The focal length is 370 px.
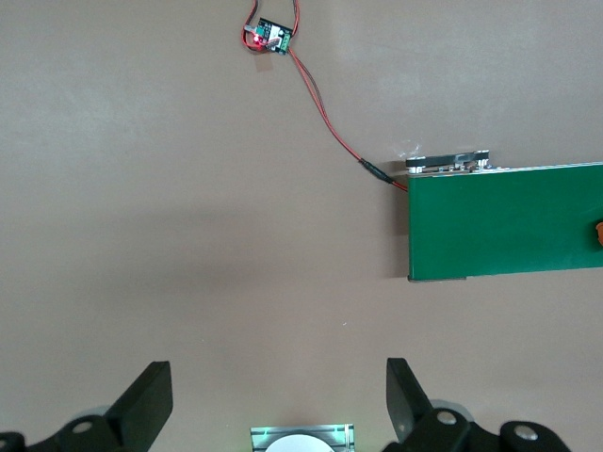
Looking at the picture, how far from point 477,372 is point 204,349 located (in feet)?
1.593

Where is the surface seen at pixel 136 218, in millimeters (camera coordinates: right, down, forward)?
(-272, -18, 589)

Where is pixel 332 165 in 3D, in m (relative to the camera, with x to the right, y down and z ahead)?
(0.042, -0.099, 0.559)

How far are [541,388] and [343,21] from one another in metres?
0.700

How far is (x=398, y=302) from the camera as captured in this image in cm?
61.4

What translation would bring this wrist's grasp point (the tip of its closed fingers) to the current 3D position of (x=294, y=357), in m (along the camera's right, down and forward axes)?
(-0.007, 0.163, 0.482)

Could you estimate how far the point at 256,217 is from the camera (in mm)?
583

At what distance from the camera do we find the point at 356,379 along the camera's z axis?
655mm

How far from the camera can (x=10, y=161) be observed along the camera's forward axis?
0.569 meters

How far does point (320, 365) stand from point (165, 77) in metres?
0.534

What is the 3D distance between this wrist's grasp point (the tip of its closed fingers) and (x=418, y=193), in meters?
0.390

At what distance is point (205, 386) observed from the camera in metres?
0.667

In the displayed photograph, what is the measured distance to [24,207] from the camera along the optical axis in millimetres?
588

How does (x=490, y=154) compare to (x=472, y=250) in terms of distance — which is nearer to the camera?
(x=472, y=250)

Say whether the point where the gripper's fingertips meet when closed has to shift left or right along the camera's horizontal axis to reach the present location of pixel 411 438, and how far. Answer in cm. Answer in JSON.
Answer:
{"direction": "right", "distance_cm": 3.8}

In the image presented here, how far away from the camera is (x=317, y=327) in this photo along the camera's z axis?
2.066 ft

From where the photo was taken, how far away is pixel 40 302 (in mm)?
631

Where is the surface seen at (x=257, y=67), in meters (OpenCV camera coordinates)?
(-0.068, -0.236, 0.526)

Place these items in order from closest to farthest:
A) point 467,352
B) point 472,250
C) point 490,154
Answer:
point 472,250 → point 490,154 → point 467,352

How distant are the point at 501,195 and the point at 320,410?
48.4 centimetres

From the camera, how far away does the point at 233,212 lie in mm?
582

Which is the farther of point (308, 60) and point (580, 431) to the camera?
point (580, 431)

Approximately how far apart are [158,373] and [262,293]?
1.581 feet

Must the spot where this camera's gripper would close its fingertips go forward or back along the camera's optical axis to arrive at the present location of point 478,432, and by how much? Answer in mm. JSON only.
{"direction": "back", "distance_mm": 60}

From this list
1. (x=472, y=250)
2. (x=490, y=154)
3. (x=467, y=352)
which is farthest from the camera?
(x=467, y=352)

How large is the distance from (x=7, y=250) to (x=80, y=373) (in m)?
0.252
